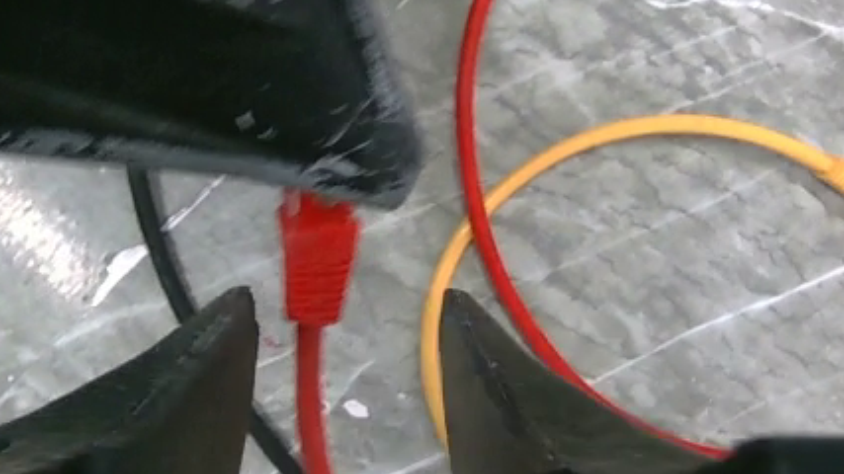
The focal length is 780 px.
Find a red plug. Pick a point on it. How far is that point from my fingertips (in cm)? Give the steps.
Where the fingertips would meet: at (344, 309), depth ≈ 14.9 cm
Red plug: at (321, 228), depth ≈ 13.2 cm
Ahead = object depth - fingertip depth = 13.2 - 14.9 = -1.7 cm
Right of the fingertips ≈ -0.3 cm
Down from the fingertips ≈ -1.6 cm
Total distance = √(ahead² + right² + down²) = √((-1.7)² + (-0.3)² + (-1.6)²) = 2.4 cm
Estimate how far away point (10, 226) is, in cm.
24.3
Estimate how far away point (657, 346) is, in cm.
26.6
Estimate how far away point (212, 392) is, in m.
0.103
